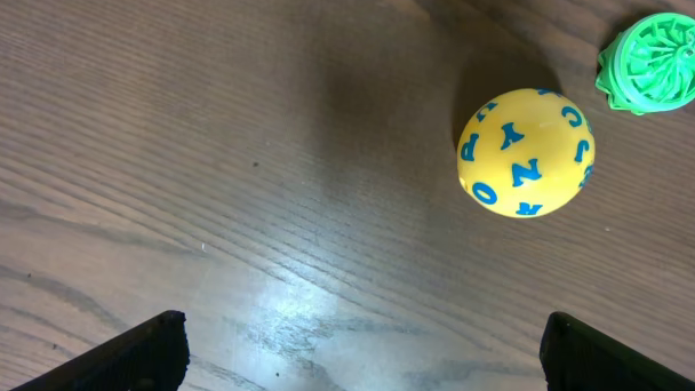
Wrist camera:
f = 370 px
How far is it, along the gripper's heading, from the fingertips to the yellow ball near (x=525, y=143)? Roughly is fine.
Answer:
9 cm.
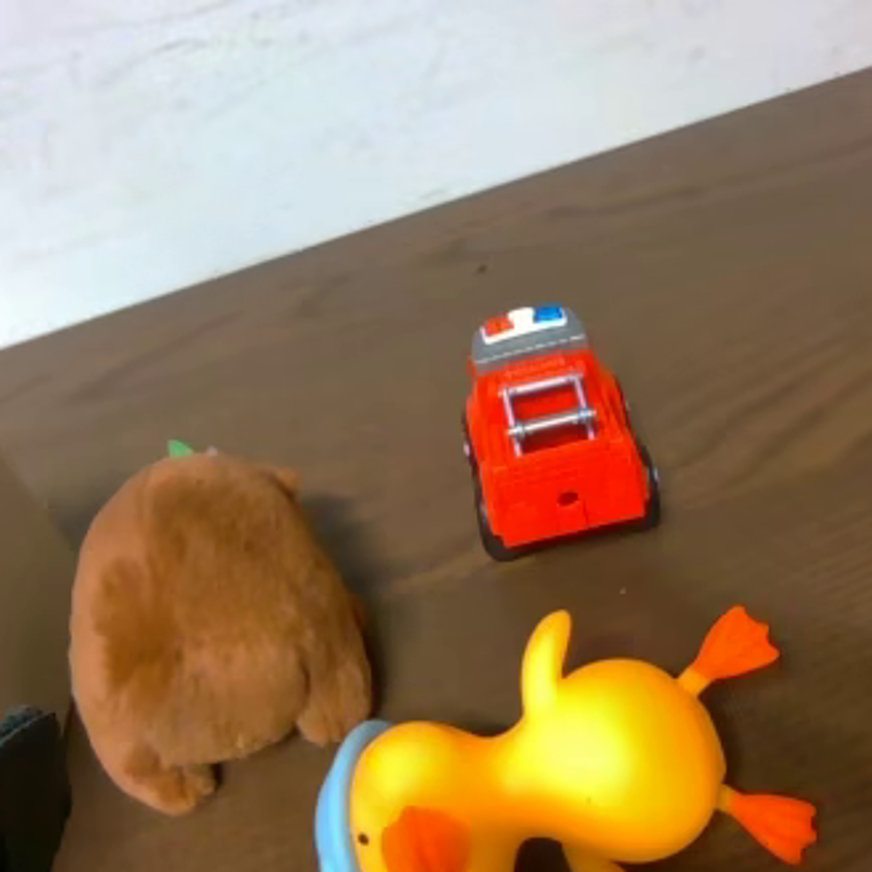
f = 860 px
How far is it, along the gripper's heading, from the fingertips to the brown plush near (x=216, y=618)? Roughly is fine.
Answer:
13 cm.
